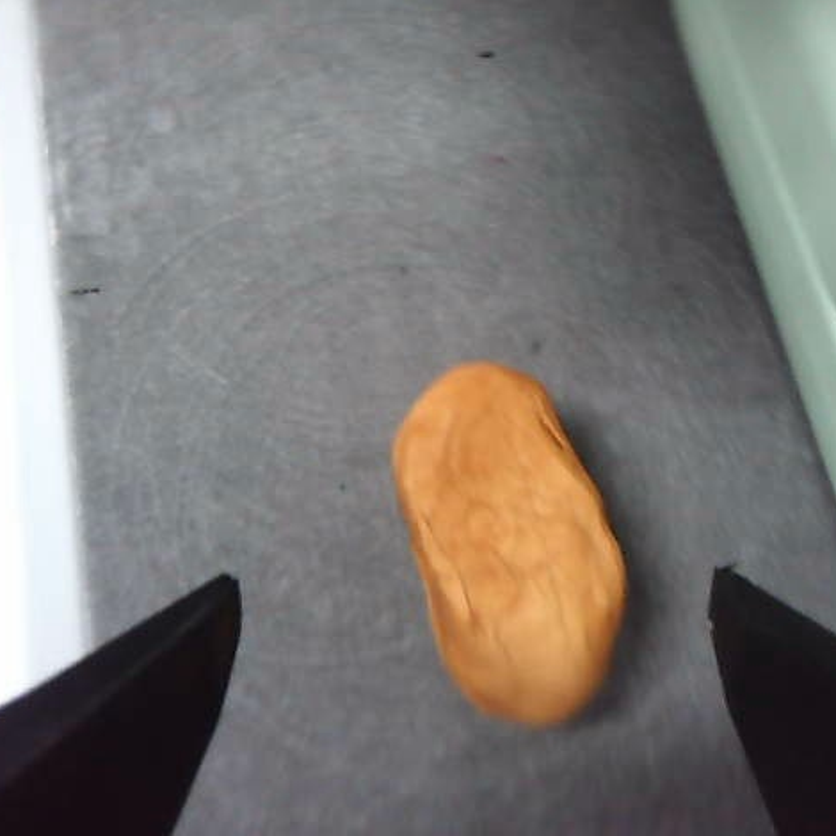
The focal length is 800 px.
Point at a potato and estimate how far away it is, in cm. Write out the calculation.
Location: (518, 555)
Opposite edges: (467, 365), (561, 721)
Apparent size = sqrt((561 - 467)^2 + (721 - 365)^2) = 368 px
True size: about 9.1 cm
Distance = focal length * true size / apparent size = 800 * 9.1 / 368 = 19.8 cm
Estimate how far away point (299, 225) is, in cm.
26.5
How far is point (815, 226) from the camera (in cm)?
19.9
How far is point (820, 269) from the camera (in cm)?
20.1
